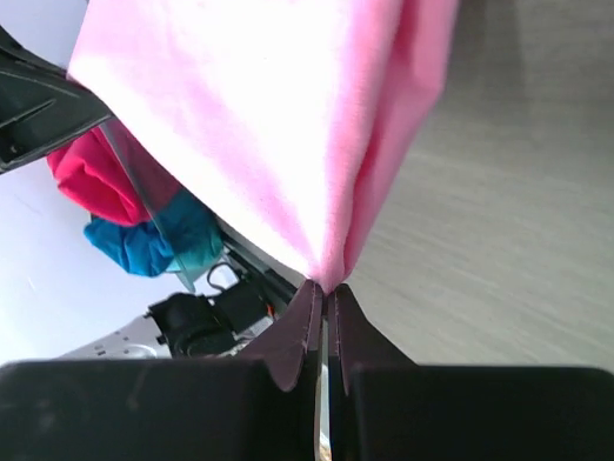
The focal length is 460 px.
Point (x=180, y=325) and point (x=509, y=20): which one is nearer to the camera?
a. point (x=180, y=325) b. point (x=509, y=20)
b. point (x=509, y=20)
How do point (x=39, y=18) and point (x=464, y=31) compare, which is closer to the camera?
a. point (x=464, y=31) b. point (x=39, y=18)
a. point (x=464, y=31)
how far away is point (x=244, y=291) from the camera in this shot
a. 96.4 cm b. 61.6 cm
b. 61.6 cm
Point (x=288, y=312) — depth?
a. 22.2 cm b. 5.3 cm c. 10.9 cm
c. 10.9 cm
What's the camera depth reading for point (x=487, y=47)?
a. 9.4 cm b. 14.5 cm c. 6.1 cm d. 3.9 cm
b. 14.5 cm
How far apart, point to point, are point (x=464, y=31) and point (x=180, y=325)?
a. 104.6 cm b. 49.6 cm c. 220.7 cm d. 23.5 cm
b. 49.6 cm
